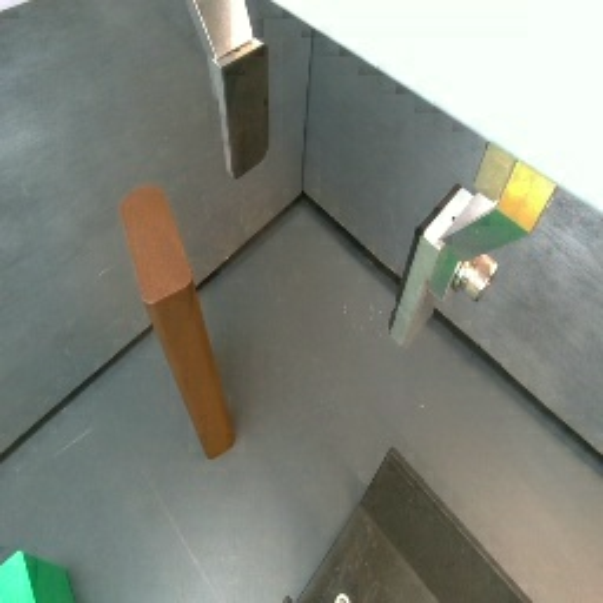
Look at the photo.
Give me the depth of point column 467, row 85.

Point column 467, row 85 lies at roughly 2.8in from the camera.

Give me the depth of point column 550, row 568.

Point column 550, row 568 lies at roughly 9.8in from the camera.

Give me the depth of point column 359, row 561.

Point column 359, row 561 lies at roughly 9.7in from the camera.

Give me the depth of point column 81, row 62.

Point column 81, row 62 lies at roughly 11.7in from the camera.

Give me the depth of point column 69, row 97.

Point column 69, row 97 lies at roughly 11.5in from the camera.

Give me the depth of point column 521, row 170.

Point column 521, row 170 lies at roughly 3.3in from the camera.

